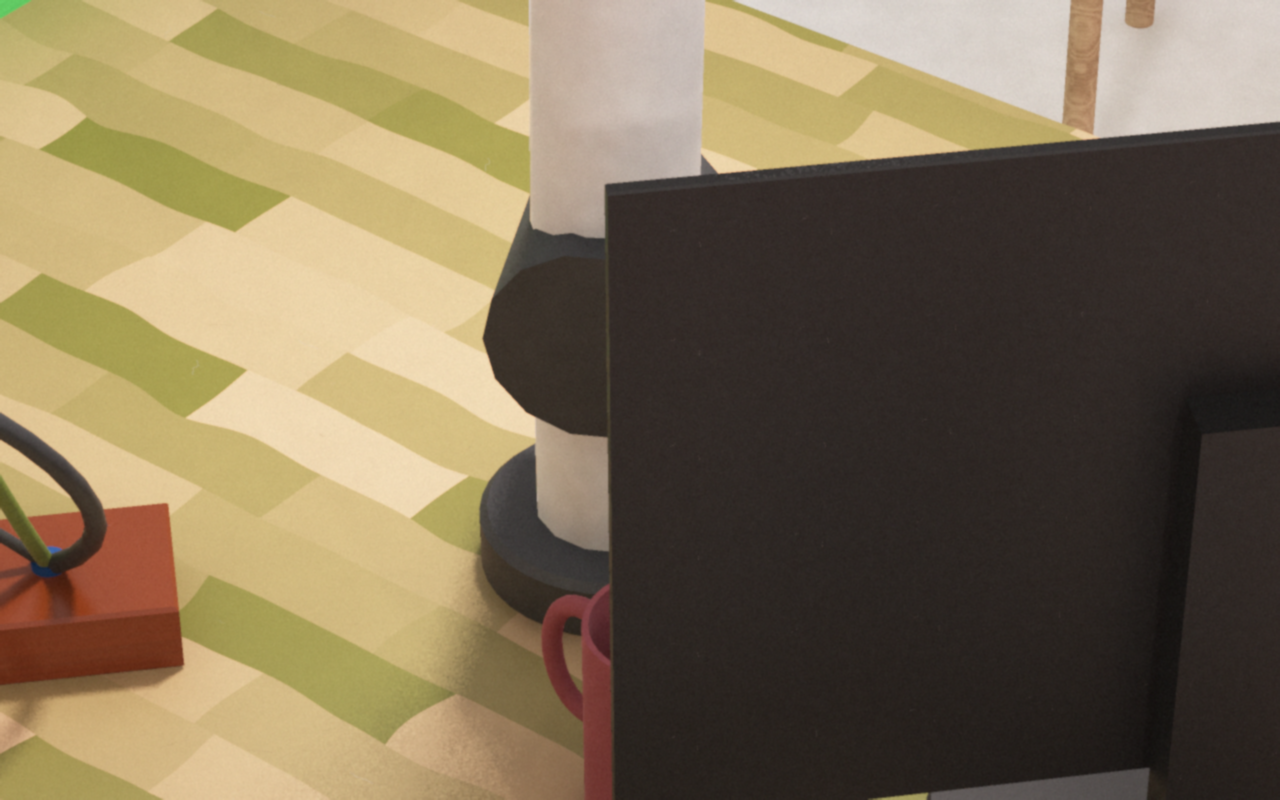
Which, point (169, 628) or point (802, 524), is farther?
point (169, 628)

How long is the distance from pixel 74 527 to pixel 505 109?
49.1 cm

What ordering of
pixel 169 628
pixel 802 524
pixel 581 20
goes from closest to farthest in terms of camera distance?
pixel 802 524
pixel 581 20
pixel 169 628

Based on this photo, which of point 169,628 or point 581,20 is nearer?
point 581,20

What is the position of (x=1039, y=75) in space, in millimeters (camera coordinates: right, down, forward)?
(379, -308, 3677)

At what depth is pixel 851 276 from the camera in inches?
59.97

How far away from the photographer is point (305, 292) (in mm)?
2144

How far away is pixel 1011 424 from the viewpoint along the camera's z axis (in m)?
1.580

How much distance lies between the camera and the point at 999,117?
7.501 ft

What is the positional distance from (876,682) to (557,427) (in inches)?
10.18

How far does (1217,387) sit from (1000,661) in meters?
0.159

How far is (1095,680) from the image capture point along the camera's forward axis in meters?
1.670

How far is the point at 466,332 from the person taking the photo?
2.112 meters

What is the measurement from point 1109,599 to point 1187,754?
8.1 cm

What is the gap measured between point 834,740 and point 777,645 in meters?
0.062

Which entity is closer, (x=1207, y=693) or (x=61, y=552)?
(x=1207, y=693)

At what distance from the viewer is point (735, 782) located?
1671 millimetres

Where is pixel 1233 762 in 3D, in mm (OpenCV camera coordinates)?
(256, 157, 1675)

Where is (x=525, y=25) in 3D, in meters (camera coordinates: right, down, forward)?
(-0.070, -0.229, 2.374)

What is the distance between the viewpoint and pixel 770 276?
1.517 metres

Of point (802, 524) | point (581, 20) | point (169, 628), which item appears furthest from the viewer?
point (169, 628)

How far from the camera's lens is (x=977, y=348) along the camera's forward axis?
5.099 ft

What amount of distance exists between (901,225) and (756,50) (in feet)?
2.786
